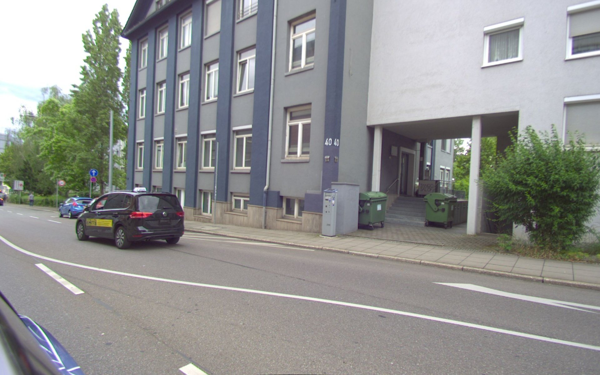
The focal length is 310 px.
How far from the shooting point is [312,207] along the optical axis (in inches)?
486

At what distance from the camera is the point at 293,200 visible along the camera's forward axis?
530 inches

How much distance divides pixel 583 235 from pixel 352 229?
645 cm

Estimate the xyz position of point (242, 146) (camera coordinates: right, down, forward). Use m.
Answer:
(-2.64, -1.96, 15.67)

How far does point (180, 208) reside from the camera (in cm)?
860

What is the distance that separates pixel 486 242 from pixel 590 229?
9.05ft

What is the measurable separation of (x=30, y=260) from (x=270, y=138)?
9377 mm

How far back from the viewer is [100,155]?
105 feet

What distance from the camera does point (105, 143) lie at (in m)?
31.6

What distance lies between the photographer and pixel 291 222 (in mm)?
12965

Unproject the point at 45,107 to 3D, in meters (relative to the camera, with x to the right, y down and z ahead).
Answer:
(-30.50, -9.28, 37.99)

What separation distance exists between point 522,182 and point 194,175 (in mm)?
15513

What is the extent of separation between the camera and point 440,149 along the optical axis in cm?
3269

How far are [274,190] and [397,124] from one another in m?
6.01

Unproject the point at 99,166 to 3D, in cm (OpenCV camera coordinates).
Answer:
(-2031, -205, 3240)

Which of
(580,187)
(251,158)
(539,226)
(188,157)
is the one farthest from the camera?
(188,157)

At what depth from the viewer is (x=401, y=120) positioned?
1280cm

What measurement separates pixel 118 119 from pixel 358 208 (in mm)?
31260

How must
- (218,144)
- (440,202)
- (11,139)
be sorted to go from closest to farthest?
(440,202) < (218,144) < (11,139)

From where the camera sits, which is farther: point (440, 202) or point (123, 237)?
point (440, 202)

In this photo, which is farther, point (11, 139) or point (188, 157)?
point (11, 139)

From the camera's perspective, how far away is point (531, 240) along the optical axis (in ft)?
31.9

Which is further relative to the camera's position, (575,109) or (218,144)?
(218,144)
